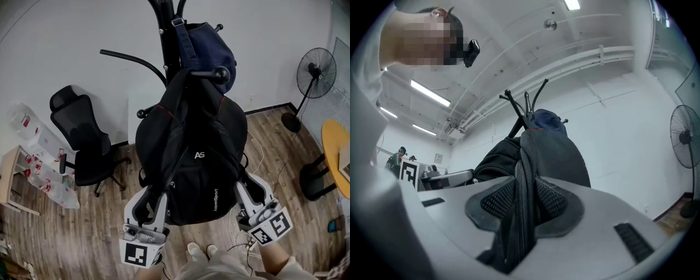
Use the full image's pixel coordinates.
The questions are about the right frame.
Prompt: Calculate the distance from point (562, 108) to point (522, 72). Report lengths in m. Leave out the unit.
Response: 1.486

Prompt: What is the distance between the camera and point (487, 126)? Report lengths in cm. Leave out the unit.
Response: 244.2

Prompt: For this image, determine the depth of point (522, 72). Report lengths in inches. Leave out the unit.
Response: 72.2

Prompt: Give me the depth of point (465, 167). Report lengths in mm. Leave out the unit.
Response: 2425

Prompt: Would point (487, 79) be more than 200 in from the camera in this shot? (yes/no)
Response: No.

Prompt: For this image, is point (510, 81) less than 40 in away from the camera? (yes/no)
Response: No.

